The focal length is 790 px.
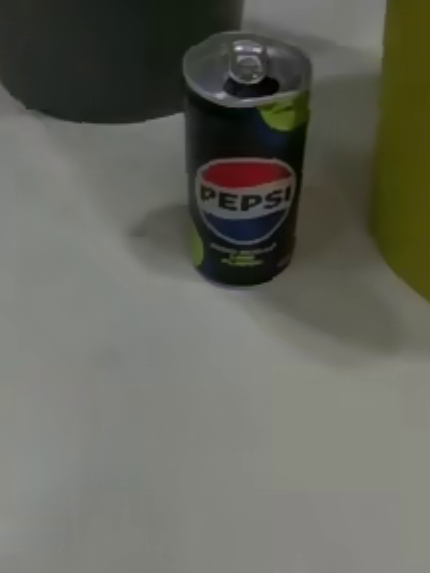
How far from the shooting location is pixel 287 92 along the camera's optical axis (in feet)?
1.021

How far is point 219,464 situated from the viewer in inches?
12.19

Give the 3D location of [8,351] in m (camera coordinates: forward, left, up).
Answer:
(0.349, 0.092, -0.029)

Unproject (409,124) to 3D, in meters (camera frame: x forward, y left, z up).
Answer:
(0.330, -0.080, 0.066)

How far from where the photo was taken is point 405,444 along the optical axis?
0.318 metres

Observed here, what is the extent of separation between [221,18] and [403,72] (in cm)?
17.2

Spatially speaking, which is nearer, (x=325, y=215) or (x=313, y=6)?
(x=325, y=215)

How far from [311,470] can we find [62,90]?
270 millimetres

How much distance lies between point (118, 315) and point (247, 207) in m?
0.079

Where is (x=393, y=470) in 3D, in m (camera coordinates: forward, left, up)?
(0.309, -0.072, -0.074)

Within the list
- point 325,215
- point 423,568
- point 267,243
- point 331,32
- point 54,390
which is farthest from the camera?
point 331,32

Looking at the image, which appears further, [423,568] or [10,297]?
[10,297]

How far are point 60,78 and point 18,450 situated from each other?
0.231 metres

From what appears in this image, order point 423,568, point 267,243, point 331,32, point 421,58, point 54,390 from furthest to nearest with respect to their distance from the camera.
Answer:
point 331,32 > point 267,243 > point 54,390 > point 421,58 > point 423,568

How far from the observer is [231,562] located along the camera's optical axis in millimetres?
279

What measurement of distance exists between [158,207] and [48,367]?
0.383 feet

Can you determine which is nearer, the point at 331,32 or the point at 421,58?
the point at 421,58

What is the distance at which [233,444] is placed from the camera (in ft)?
1.040

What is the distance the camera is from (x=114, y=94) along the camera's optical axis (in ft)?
1.511

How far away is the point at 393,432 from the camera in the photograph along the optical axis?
0.323 m

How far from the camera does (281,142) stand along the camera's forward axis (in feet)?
1.061

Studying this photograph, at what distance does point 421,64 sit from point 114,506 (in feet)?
0.675

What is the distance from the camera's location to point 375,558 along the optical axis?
0.282m
